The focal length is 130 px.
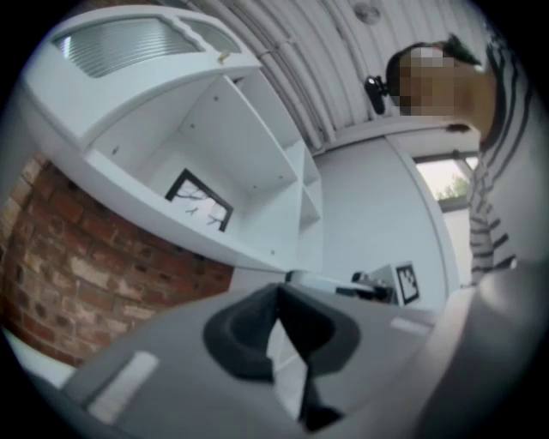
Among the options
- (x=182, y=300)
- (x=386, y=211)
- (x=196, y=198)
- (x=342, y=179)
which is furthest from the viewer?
(x=342, y=179)

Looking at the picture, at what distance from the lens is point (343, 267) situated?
2.535ft

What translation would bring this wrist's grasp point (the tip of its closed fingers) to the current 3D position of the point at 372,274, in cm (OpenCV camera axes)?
(14.5, 3.4, 5.7)

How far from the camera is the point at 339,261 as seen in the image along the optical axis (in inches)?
31.86

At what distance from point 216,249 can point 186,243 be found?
0.097 m

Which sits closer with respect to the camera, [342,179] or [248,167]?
[248,167]

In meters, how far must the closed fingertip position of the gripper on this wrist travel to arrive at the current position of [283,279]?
0.229

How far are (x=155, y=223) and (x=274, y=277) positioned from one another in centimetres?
29.4

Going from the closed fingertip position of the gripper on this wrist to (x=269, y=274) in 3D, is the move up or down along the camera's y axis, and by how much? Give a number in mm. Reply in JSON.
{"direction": "down", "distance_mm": 101}

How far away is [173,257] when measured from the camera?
0.333 meters

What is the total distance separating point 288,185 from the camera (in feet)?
1.517

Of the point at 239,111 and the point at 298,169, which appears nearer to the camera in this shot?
the point at 239,111

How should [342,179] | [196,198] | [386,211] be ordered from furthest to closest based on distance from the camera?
[342,179] → [386,211] → [196,198]

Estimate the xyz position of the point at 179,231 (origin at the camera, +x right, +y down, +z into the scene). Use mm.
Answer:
(-137, 17, 159)

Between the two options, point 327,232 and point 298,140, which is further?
point 327,232

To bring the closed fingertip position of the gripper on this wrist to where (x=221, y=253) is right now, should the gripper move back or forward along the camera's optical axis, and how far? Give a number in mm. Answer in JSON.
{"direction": "forward", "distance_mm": 130}

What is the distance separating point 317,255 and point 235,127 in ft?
1.918

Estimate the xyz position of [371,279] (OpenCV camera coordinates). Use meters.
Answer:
(0.140, 0.087, 0.154)

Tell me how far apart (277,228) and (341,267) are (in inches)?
25.71

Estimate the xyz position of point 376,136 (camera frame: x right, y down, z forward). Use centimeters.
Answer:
(118.7, -98.4, 114.1)

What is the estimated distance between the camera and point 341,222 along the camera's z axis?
935 mm

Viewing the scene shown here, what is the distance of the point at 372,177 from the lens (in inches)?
37.74

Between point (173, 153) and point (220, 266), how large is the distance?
42.9 cm

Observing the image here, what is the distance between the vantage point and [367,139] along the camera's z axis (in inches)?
46.93

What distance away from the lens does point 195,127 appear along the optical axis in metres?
0.308

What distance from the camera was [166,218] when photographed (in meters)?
0.118

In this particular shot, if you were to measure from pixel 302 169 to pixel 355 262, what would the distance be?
27.11 inches
